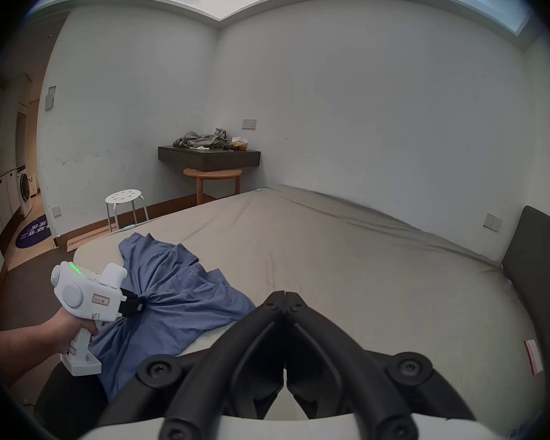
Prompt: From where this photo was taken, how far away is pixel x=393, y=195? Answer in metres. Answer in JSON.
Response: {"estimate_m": 1.07}

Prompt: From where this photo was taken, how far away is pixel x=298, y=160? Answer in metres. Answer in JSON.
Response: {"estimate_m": 1.42}

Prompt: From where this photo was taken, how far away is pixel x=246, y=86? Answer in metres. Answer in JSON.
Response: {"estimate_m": 1.47}

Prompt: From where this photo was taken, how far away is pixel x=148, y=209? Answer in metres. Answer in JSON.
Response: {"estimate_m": 1.75}

